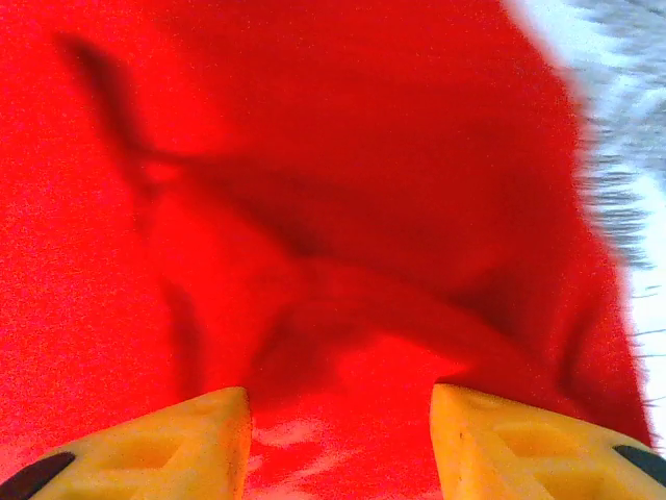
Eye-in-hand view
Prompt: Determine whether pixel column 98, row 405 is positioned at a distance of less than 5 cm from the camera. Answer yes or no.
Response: no

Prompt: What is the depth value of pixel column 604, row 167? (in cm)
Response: roughly 8 cm

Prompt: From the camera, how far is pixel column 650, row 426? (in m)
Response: roughly 0.09 m

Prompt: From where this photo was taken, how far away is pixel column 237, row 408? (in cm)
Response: roughly 8 cm

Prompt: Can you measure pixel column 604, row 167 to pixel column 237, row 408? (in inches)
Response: roughly 4 in

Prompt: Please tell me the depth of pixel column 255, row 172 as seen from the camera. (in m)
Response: roughly 0.09 m

